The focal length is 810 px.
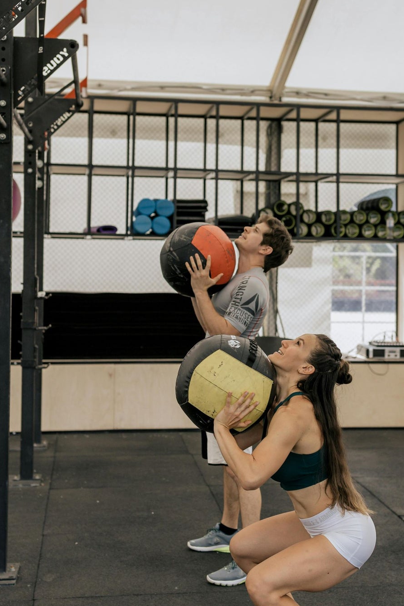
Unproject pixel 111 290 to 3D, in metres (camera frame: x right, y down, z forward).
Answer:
(-0.78, -0.11, 7.06)

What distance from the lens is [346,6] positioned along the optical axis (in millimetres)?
5883

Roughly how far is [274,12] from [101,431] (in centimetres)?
354

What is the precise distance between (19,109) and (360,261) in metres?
3.99

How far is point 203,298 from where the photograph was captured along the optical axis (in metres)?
3.41

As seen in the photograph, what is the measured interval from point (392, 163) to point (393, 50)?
1324 millimetres

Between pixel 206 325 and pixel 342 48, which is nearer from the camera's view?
pixel 206 325

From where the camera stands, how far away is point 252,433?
8.88 ft

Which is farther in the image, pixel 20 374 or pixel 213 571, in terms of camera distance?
pixel 20 374

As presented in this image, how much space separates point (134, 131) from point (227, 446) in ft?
15.1

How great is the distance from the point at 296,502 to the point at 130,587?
114 cm

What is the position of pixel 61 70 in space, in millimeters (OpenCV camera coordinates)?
(-1098, -1820, 6336)

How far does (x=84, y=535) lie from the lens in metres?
4.09

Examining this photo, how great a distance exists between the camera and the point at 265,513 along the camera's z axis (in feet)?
14.6

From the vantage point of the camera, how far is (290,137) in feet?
24.0

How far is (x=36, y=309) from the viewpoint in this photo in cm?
541

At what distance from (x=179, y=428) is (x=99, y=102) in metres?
2.81

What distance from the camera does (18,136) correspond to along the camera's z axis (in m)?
6.94

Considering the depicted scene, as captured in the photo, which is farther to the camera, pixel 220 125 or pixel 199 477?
pixel 220 125

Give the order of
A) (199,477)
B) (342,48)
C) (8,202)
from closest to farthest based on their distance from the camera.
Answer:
(8,202)
(199,477)
(342,48)

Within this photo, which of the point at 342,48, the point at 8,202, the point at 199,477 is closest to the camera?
the point at 8,202

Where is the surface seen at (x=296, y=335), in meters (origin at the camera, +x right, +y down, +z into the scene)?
(0.86, 0.29, 7.35)

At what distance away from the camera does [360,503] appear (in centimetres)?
255
